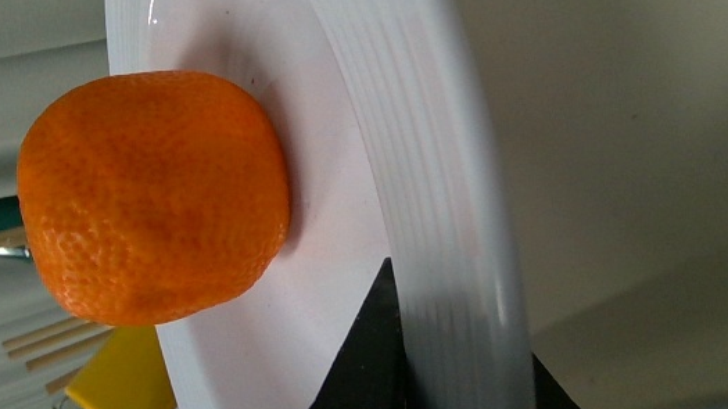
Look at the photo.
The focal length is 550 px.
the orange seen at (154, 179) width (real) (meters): 0.062
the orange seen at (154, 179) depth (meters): 0.121
